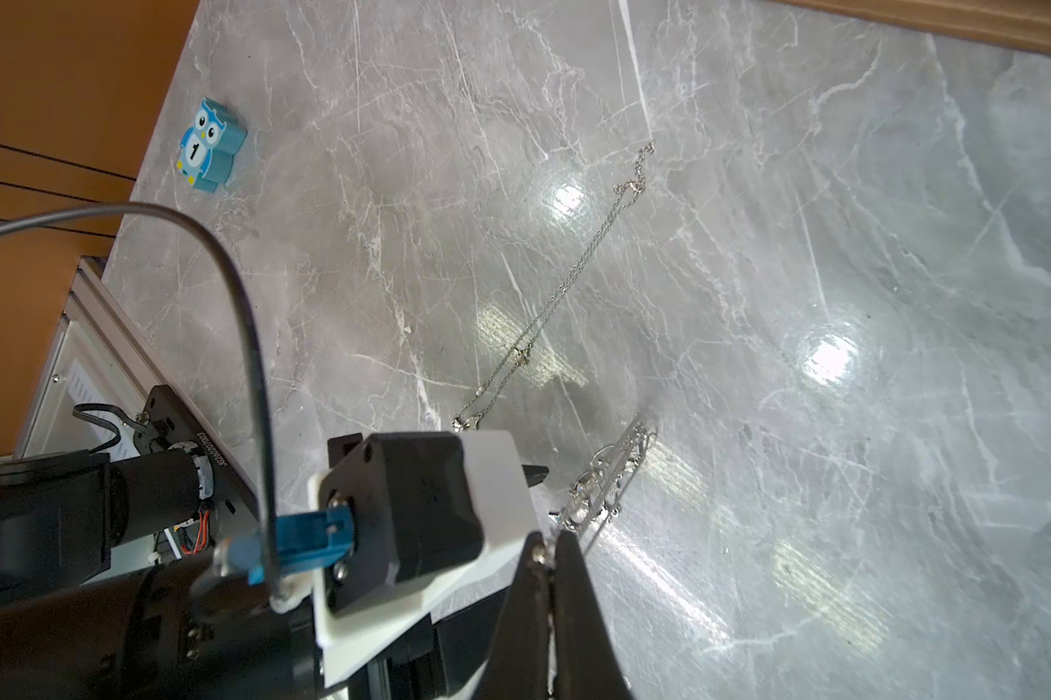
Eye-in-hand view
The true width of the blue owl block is 2.2 inches.
